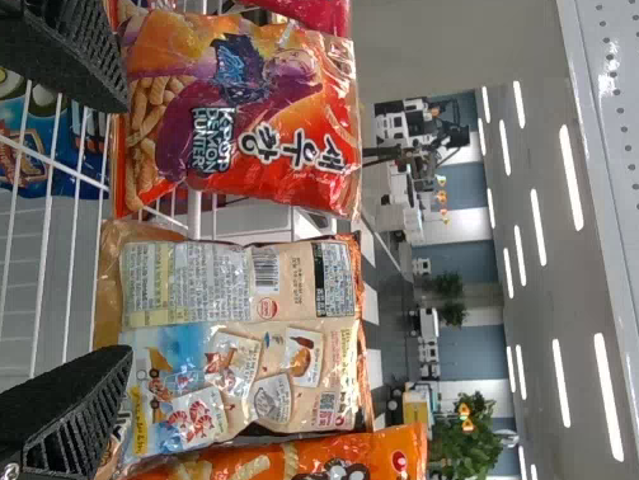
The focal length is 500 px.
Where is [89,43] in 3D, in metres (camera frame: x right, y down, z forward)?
(-0.064, -0.055, 0.139)

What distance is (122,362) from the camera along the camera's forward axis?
139 millimetres

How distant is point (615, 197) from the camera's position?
37.7 cm

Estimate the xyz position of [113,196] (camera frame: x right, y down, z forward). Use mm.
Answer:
(-143, -31, 349)

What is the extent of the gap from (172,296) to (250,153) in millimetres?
122

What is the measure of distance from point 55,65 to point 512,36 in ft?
7.28

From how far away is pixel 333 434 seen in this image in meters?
0.37

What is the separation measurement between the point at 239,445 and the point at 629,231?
325mm

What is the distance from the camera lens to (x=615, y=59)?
15.71 inches

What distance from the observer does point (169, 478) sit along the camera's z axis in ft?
1.07

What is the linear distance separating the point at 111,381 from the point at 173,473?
0.23 m

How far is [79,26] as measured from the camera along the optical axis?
5.26 inches

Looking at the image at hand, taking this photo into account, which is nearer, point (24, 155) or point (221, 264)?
point (221, 264)

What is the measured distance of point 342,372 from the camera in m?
0.34

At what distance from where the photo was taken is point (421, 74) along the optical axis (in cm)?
225.8

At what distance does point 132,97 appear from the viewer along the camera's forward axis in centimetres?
35.3

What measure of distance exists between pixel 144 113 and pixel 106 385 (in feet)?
0.86

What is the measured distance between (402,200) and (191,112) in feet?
21.26

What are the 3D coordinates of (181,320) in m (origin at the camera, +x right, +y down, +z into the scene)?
(-0.086, 0.050, 0.312)
